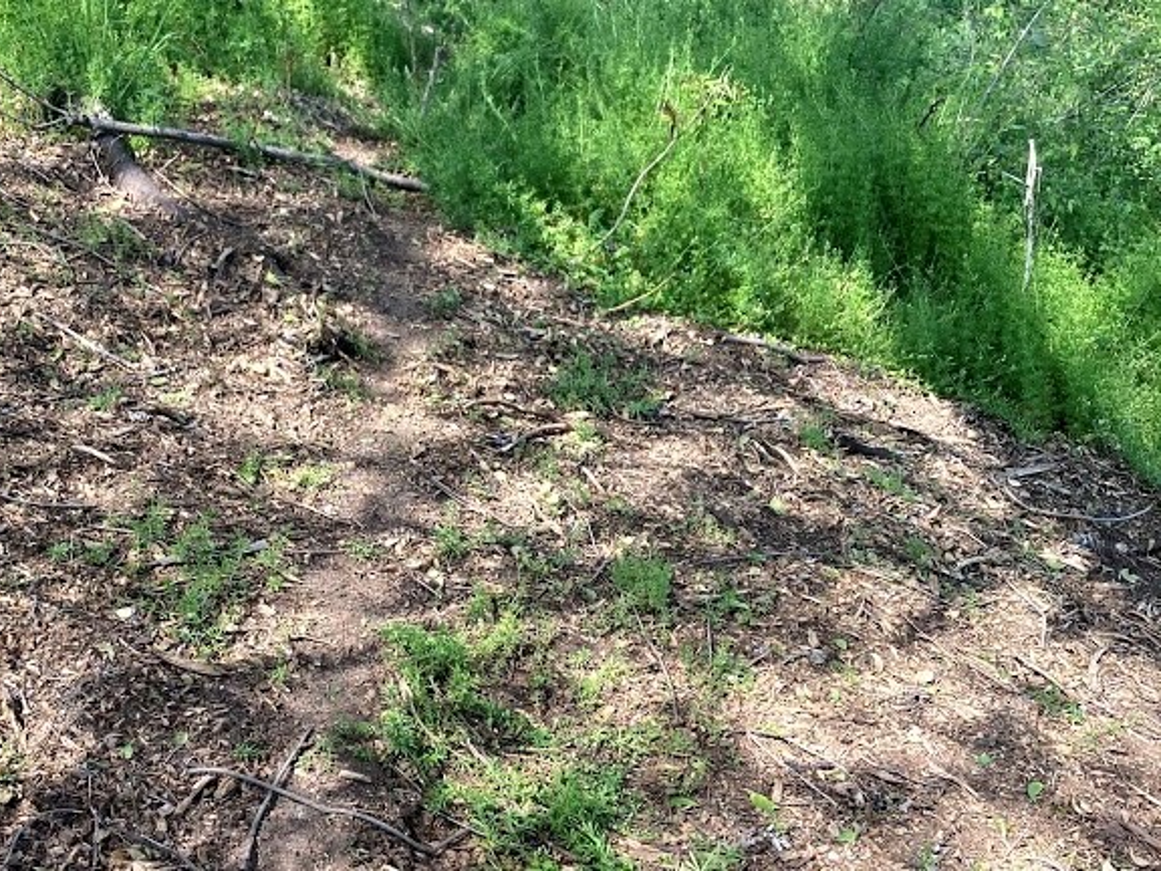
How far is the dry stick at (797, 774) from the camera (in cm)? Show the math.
Opposite edges: (748, 733), (836, 808)
Actual size ≈ 29.1 cm
Size in the image = √((836 − 748)² + (808 − 733)²) = 116 px
Focal length ≈ 1220 px
Depth = focal length × actual size / size in the image = 1220 × 29.1 / 116 = 306.1 cm
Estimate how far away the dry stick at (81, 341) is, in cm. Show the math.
Opposite edges: (38, 314), (134, 368)
Actual size ≈ 37.7 cm
Size in the image = √((134 − 38)² + (368 − 314)²) = 110 px
Depth = focal length × actual size / size in the image = 1220 × 37.7 / 110 = 418.1 cm
